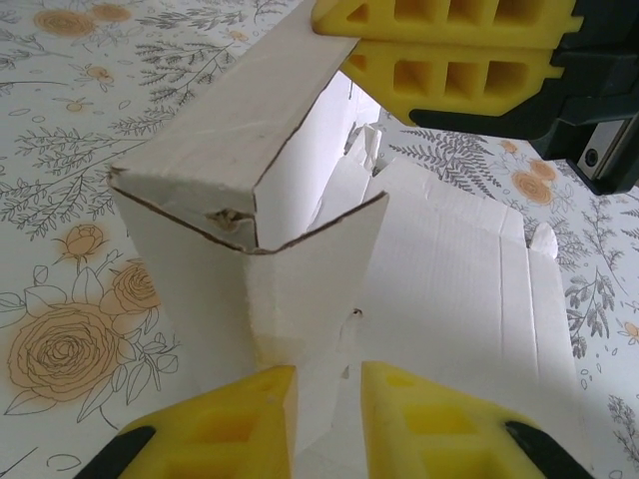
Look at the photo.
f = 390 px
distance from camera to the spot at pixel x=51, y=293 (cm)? about 17.5 cm
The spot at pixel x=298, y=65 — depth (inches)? about 3.6 in
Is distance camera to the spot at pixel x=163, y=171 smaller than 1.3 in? no
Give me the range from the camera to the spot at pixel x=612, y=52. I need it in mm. about 91 mm
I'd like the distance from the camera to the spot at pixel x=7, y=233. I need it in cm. about 18.6 cm
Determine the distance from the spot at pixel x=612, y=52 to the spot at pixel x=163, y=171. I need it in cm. about 10.4 cm
